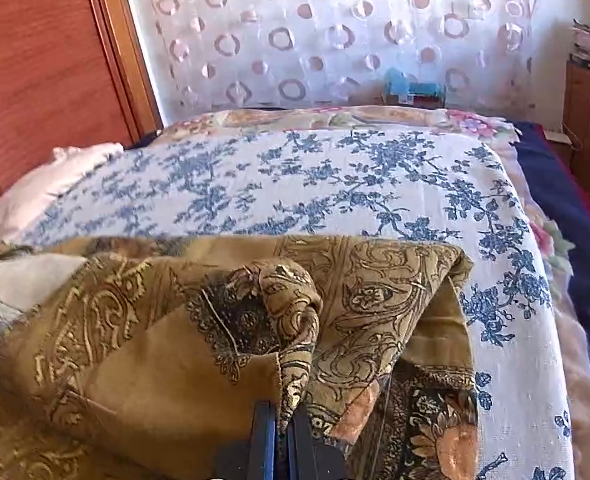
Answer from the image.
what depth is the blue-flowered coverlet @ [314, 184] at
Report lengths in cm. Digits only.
33.6
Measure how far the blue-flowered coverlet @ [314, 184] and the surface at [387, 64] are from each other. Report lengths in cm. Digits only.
186.5
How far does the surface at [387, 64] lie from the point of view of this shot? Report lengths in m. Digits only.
1.900
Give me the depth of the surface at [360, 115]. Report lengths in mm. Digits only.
1331
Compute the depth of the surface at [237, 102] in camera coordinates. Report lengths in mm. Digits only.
2197
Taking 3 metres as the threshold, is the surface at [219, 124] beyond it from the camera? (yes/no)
No
